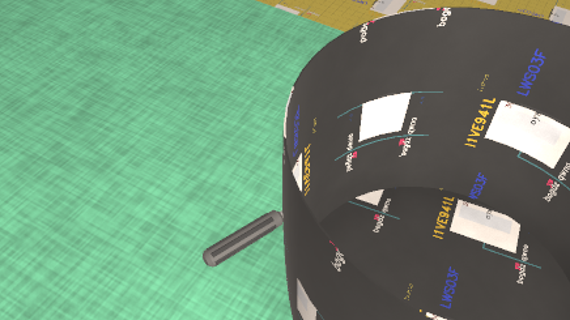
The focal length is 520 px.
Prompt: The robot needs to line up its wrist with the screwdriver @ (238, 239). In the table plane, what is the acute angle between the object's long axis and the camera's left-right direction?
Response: Approximately 38°

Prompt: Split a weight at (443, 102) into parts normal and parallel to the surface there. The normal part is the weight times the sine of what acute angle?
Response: Approximately 3°

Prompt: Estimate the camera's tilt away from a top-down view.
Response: Approximately 43°

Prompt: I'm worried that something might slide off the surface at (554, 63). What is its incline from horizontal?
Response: Approximately 89°

